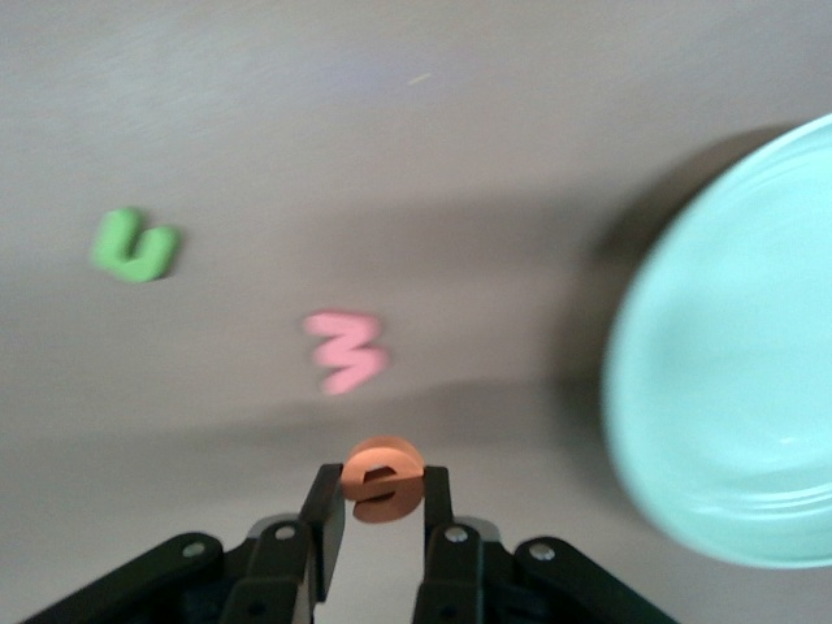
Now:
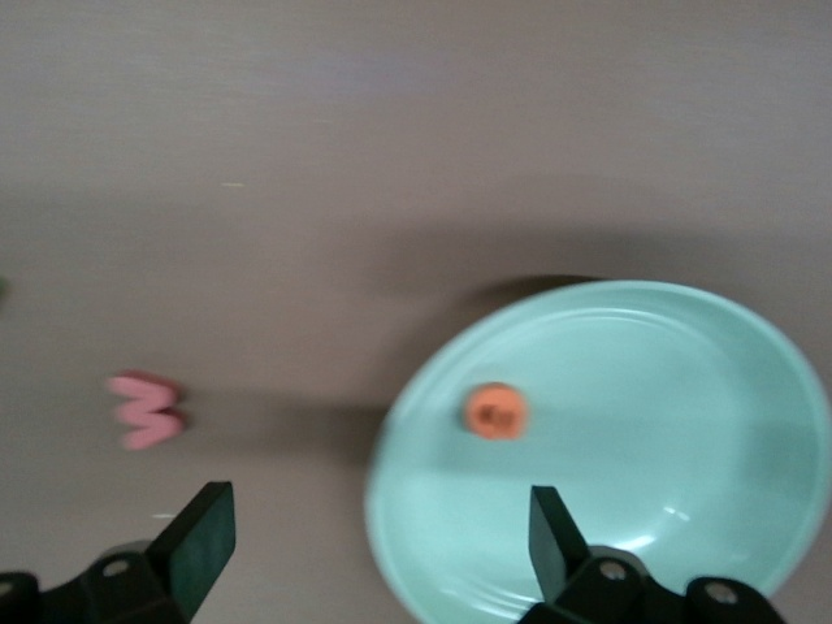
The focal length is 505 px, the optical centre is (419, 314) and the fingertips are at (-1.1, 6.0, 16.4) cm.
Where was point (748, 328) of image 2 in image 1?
out of view
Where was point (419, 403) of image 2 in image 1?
[656, 291]
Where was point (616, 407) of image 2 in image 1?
out of view
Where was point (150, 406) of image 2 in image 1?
[353, 341]
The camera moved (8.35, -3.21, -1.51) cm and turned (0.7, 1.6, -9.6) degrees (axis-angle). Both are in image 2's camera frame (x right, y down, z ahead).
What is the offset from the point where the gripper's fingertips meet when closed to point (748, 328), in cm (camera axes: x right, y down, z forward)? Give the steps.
Match in image 1: out of view, so can't triangulate
Depth by eye ~ 19.6 cm
Right of the camera = (x - centre x) * depth / focal length = (748 - 419) * 19.6 / 505 = 12.8 cm
Down from the camera = (y - centre y) * depth / focal length = (328 - 314) * 19.6 / 505 = 0.5 cm
Offset = (right, down, depth) - fingertips = (12.8, 0.5, 19.6) - (-1.1, 6.0, 16.4) = (13.9, -5.5, 3.2) cm
Between the fingers? no
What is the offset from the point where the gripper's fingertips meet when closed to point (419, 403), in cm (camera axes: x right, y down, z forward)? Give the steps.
Match in image 1: (656, 291)
Lens distortion: small
With the camera's turn undone = (656, 291) rotated by (-0.7, -1.6, 9.6) degrees = (639, 336)
Disparity in x = 639 - 419 = 220 px
Pixels from centre = 639 - 419 = 220 px
Depth = (focal length * move right - pixels from centre * move ahead) / disparity = (505 * 8.35 - 220 * (-1.51)) / 220 = (4216.75 - (-332.2)) / 220 = 4548.95 / 220 = 20.7 cm
Right of the camera = (x - centre x) * depth / focal length = (419 - 419) * 20.7 / 505 = 0.0 cm
Down from the camera = (y - centre y) * depth / focal length = (403 - 314) * 20.7 / 505 = 3.6 cm
Offset = (right, down, depth) - fingertips = (0.0, 3.6, 20.7) - (-1.1, 6.0, 16.4) = (1.1, -2.4, 4.3) cm
Between the fingers? no
